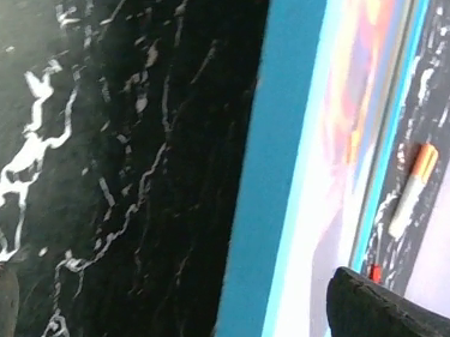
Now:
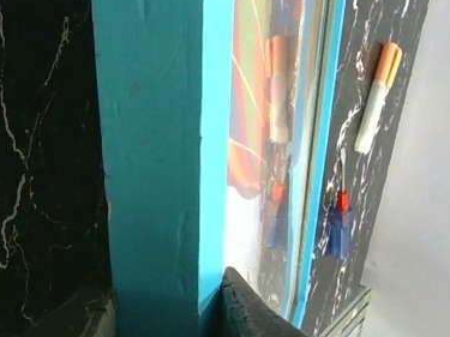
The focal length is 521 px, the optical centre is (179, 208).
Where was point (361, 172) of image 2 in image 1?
[391, 257]
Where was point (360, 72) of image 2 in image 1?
[401, 162]
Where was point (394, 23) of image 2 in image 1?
[432, 129]
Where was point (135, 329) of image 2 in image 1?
moved
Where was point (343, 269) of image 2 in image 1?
out of view
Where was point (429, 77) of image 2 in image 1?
out of view
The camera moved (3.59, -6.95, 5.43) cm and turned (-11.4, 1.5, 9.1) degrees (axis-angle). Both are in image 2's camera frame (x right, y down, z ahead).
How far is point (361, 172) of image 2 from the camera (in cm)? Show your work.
Match in image 1: (391, 257)
Lens distortion: small
Corrected for the turn = (391, 257) rotated by (11.4, -1.5, -9.1) degrees = (374, 120)
Disparity in y = 120 - 172 = -52 px
Pixels from centre = 120 - 208 = -88 px
Depth = (focal length * move down - pixels from centre * move ahead) / disparity = (521 * (-6.95) - (-88) * 5.43) / (-52) = (-3620.95 - (-477.84)) / (-52) = -3143.11 / (-52) = 60.4 cm
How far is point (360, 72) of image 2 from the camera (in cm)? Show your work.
Match in image 1: (401, 162)
Lens distortion: small
Corrected for the turn = (401, 162) rotated by (11.4, -1.5, -9.1) degrees = (376, 20)
Disparity in y = 20 - 72 = -52 px
Pixels from centre = 20 - 208 = -188 px
Depth = (focal length * move down - pixels from centre * move ahead) / disparity = (521 * (-6.95) - (-188) * 5.43) / (-52) = (-3620.95 - (-1020.84)) / (-52) = -2600.11 / (-52) = 50.0 cm
